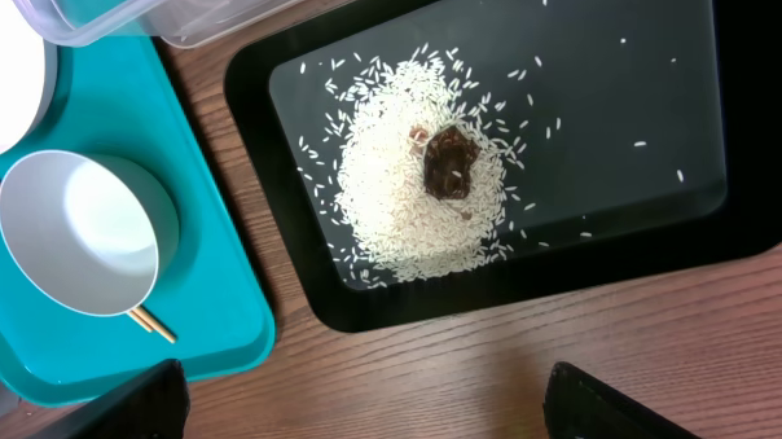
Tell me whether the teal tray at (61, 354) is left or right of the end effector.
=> left
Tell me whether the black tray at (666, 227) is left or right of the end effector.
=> right
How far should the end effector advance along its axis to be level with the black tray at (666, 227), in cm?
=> 16.2
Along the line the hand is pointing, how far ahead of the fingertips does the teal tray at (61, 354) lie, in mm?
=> 236
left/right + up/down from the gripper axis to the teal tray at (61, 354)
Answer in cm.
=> 28.8 left and 19.9 down
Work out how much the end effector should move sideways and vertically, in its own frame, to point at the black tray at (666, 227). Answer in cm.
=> 18.4 right and 3.3 down
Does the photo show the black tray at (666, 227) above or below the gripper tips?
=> above
